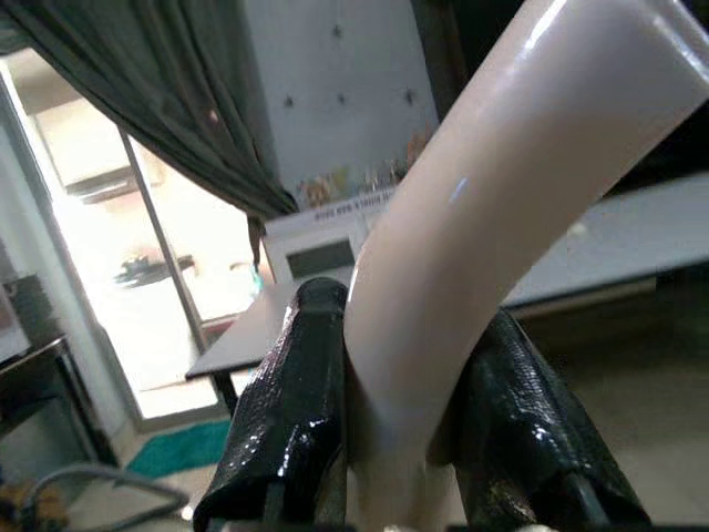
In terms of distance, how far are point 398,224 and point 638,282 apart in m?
0.92

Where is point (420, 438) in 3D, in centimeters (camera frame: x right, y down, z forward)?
(1.1, 2.7, 6.8)

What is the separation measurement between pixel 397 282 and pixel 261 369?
0.074ft

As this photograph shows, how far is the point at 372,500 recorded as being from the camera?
0.246ft

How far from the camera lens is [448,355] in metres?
0.06

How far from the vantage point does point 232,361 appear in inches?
35.56

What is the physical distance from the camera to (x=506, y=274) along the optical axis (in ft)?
0.20

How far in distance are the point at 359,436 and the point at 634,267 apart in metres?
0.93

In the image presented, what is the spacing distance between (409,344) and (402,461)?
22mm

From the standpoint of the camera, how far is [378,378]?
0.213 feet

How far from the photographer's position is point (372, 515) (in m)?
0.08

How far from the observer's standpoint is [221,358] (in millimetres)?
921

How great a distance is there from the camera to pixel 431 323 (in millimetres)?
61

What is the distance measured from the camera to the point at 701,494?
0.91 metres

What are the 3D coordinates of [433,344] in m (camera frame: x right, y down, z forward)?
(0.011, 0.012, 0.062)

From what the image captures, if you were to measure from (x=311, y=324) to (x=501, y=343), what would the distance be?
0.03 m

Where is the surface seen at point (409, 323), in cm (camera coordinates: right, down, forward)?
(0.8, 0.9, 6.1)

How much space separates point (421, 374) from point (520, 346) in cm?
1.5
